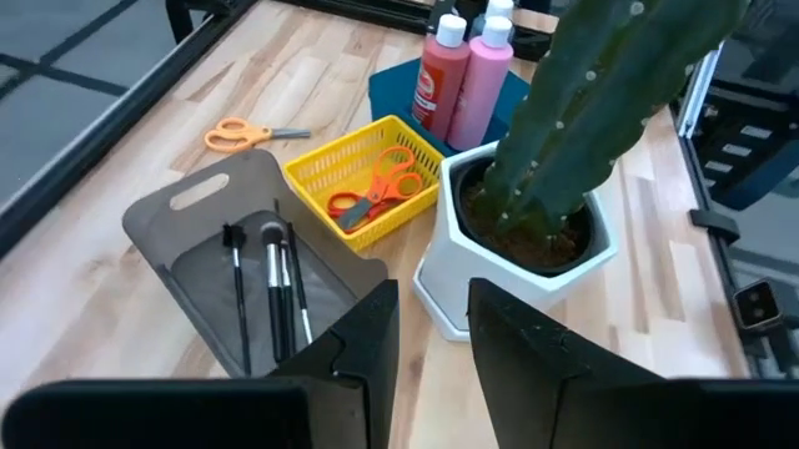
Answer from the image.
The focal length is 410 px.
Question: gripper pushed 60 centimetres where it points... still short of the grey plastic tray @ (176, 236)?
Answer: no

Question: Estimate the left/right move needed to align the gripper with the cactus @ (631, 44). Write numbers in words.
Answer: right: nine centimetres

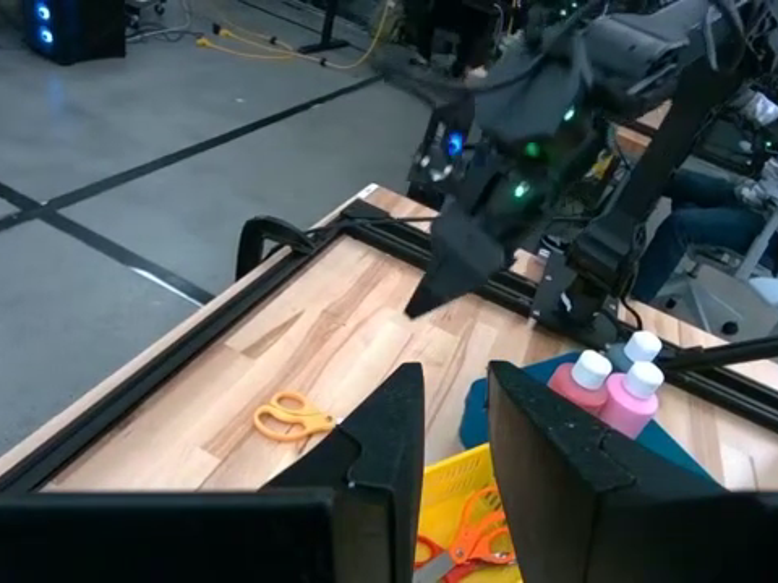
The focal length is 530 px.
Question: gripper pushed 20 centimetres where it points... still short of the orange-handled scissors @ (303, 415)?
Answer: yes

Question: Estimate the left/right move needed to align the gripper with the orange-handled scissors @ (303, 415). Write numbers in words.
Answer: left: twelve centimetres

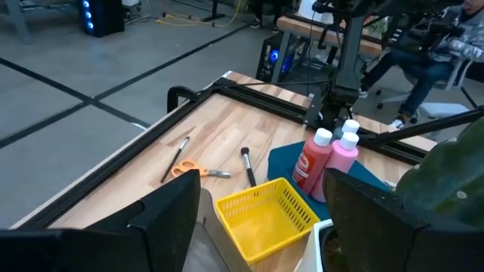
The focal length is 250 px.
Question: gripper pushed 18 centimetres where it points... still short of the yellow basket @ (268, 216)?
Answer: yes

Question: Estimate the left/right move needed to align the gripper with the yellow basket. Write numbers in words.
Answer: right: four centimetres

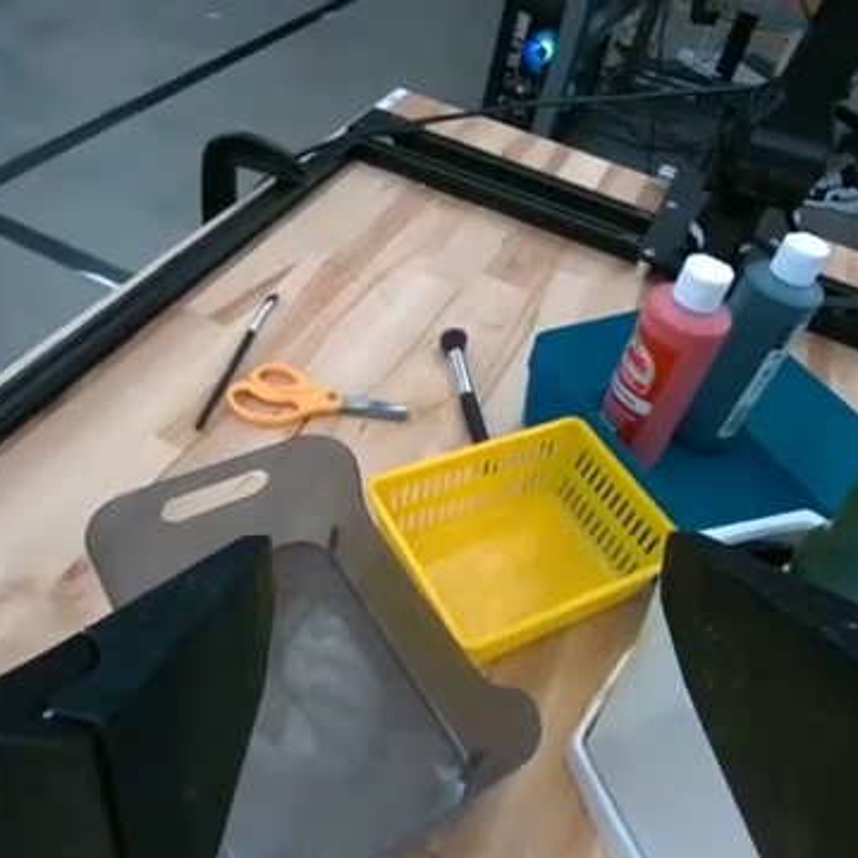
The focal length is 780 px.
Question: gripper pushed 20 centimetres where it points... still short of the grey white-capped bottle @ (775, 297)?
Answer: yes

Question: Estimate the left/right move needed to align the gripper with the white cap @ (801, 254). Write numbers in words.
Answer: right: twenty-two centimetres

